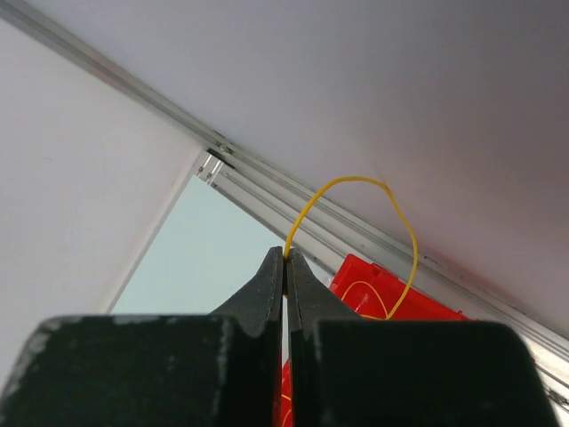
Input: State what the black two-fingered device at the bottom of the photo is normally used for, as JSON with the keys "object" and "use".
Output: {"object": "gripper", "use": "grasping and holding objects"}
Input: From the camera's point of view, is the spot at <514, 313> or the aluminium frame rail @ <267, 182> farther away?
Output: aluminium frame rail @ <267, 182>
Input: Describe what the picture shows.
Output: A black two-fingered gripper is closed around a thin yellow cable that loops above a red container, with metal rails and pale surfaces behind it.
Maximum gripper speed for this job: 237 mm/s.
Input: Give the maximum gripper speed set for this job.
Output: 237 mm/s
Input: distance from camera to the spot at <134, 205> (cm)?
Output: 62.3
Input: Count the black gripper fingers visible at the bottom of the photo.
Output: There are two black gripper fingers.
